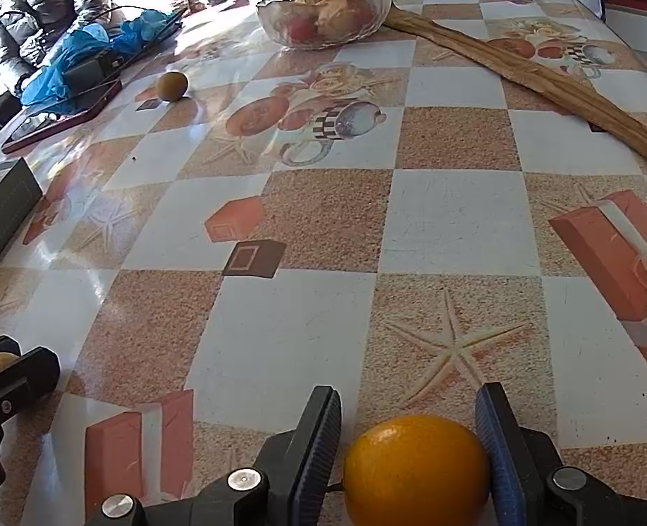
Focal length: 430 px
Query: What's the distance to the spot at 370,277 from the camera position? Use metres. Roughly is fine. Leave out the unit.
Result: 0.16
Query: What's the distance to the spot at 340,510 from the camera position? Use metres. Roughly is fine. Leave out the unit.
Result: 0.11
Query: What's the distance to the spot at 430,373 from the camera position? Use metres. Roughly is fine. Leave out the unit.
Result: 0.13
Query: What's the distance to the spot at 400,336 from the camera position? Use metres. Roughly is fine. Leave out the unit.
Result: 0.14
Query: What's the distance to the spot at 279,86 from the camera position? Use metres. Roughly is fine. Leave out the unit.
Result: 0.30
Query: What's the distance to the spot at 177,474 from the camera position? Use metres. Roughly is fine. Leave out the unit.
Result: 0.12
